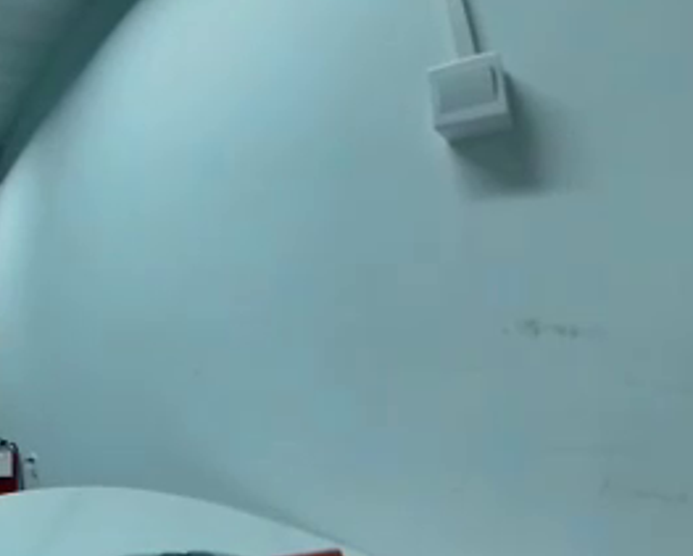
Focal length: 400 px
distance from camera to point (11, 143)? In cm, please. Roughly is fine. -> 217 centimeters
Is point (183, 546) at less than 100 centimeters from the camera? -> Yes
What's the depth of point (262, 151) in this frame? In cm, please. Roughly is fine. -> 71 centimeters
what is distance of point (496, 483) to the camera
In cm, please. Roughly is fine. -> 43 centimeters
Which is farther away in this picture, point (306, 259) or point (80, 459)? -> Point (80, 459)
